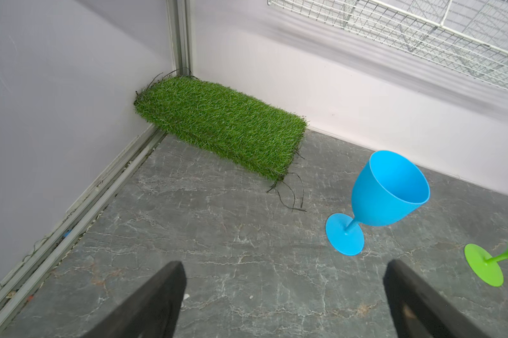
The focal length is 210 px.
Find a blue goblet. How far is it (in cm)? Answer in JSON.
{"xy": [384, 191], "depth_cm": 25.5}
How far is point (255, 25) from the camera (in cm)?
48.6
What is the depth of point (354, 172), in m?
0.509
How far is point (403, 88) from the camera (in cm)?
50.8
